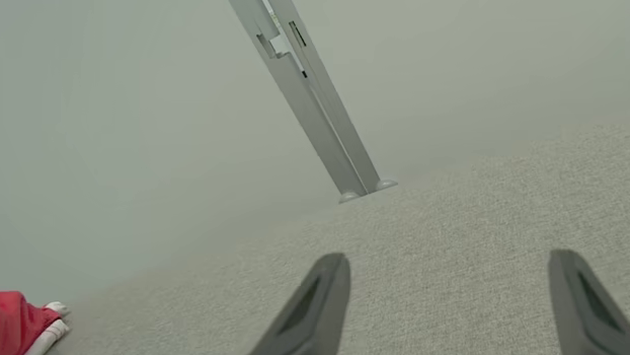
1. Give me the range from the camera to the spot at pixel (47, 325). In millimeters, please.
528
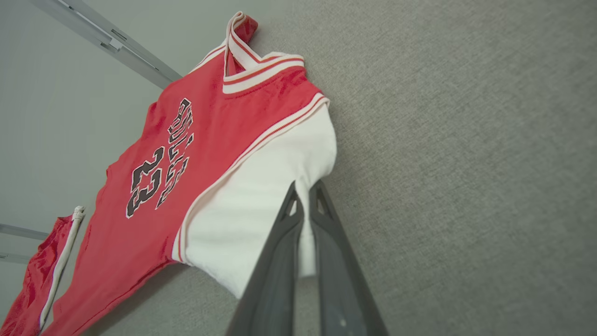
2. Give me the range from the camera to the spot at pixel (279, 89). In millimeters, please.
190
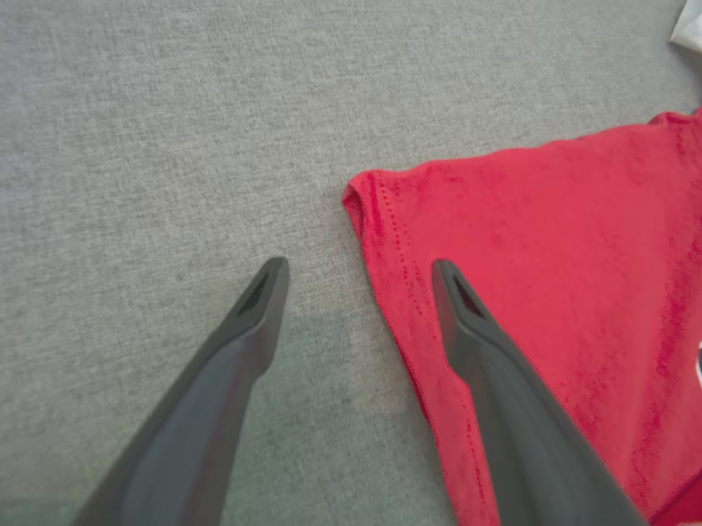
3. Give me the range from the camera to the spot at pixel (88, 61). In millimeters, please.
118
